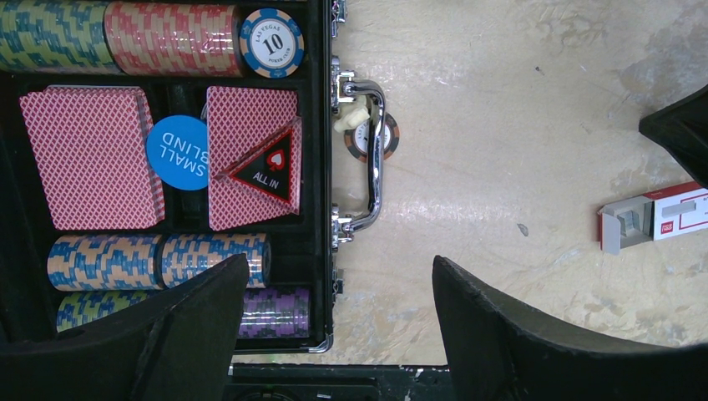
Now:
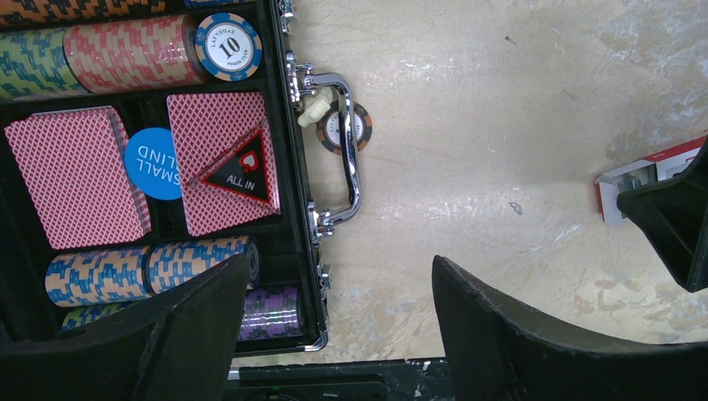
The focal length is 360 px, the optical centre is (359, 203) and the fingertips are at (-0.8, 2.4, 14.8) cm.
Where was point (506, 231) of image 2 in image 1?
[511, 250]
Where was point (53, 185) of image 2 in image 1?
[65, 162]
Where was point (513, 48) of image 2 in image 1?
[541, 79]
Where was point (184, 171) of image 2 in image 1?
[214, 164]
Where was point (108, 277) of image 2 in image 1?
[116, 264]
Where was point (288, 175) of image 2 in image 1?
[318, 178]
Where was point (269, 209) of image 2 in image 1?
[288, 208]
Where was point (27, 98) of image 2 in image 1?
[52, 70]
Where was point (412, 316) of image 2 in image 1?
[411, 324]
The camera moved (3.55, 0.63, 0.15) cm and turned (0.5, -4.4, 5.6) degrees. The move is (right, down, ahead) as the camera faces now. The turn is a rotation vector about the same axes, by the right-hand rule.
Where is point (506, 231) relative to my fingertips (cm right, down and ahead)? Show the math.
In image 1: (511, 250)
Lens distortion: small
With the camera's turn undone = (511, 250) rotated by (-0.5, 4.4, -5.6) degrees = (549, 238)
Parallax in x = 549 − 506 = 43 px
Pixels from centre = 549 − 359 = 190 px
Depth = (focal length × move right − pixels from centre × move ahead) ÷ parallax = (360 × 3.55 − 190 × 0.15) ÷ 43 = (1278 − 28.5) ÷ 43 = 1249.5 ÷ 43 = 29.1 cm
Right of the camera = (x − centre x) × depth ÷ focal length = (506 − 359) × 29.1 ÷ 360 = 11.9 cm
Down from the camera = (y − centre y) × depth ÷ focal length = (231 − 203) × 29.1 ÷ 360 = 2.3 cm
Offset = (right, down, depth) − fingertips = (11.9, 2.3, 29.1) − (-0.8, 2.4, 14.8) = (12.7, -0.1, 14.3) cm
Is that point where the fingertips would close? no
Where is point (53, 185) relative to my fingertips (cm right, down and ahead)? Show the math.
In image 1: (65, 162)
Lens distortion: small
With the camera's turn undone = (65, 162) rotated by (-0.5, 4.4, -5.6) degrees = (106, 193)
Parallax in x = 106 − 53 = 53 px
Pixels from centre = 106 − 359 = -253 px
Depth = (focal length × move right − pixels from centre × move ahead) ÷ parallax = (360 × 3.55 − (-253) × 0.15) ÷ 53 = (1278 − (-37.95)) ÷ 53 = 1315.95 ÷ 53 = 24.8 cm
Right of the camera ≈ -21.4 cm
Down from the camera ≈ -1.3 cm
Offset = (right, down, depth) − fingertips = (-21.4, -1.3, 24.8) − (-0.8, 2.4, 14.8) = (-20.6, -3.7, 10.0) cm
Is that point where the fingertips would close? no
